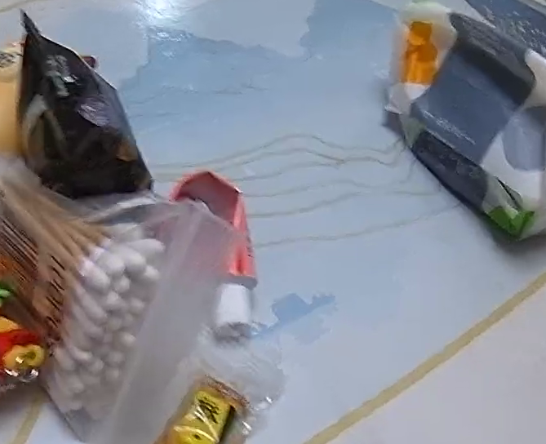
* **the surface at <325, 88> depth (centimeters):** 30.6
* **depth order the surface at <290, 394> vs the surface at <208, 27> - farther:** surface at <208, 27>
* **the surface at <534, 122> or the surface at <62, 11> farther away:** surface at <62, 11>
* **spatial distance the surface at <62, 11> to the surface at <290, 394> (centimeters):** 25.7
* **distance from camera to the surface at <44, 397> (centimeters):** 16.6
